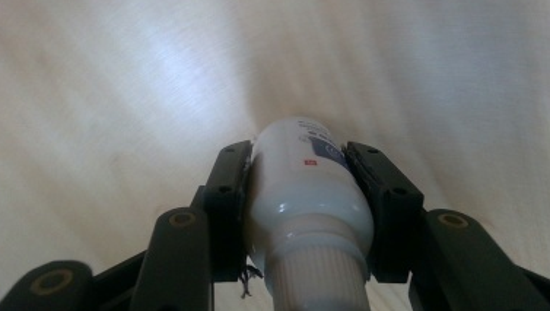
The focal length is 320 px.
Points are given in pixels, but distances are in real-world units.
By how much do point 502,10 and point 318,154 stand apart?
0.280ft

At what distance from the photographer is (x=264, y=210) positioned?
7.3 centimetres

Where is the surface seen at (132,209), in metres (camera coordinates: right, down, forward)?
(-0.065, 0.025, 0.143)

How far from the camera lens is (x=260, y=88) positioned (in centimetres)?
12.0

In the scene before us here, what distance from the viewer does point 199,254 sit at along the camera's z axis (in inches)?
2.37

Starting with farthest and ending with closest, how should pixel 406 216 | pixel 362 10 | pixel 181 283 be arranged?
pixel 362 10
pixel 406 216
pixel 181 283

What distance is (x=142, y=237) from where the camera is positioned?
14.9cm

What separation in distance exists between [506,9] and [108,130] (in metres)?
0.153

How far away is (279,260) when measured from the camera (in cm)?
6.5

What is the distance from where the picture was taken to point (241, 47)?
114 millimetres

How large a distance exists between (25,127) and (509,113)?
0.634 feet

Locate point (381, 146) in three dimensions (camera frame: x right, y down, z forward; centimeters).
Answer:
(4.3, -0.4, 13.0)

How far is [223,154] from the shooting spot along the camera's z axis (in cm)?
9.6

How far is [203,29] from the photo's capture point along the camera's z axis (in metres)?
0.112

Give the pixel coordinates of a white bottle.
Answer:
(301,192)

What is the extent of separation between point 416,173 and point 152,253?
112 millimetres

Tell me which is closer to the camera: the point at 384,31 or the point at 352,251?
the point at 352,251

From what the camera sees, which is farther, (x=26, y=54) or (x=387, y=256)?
(x=26, y=54)
